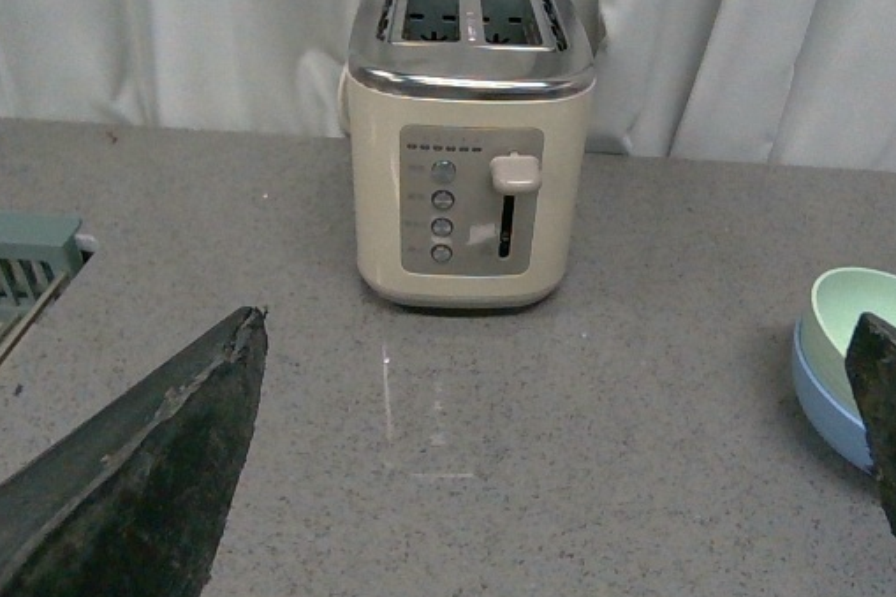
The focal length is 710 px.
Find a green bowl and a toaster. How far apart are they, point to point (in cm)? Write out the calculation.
Green bowl: at (847, 291), depth ≈ 43.7 cm
Toaster: at (469, 78), depth ≈ 39.5 cm
Gap across the image ≈ 26.7 cm
Depth gap = 43.7 - 39.5 = 4.2 cm
Total distance = sqrt(gap across the image^2 + depth gap^2) = sqrt(26.7^2 + 4.2^2) = 27.0 cm
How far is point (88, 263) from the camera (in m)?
0.53
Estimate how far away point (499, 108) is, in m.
0.40
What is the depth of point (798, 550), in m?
0.36
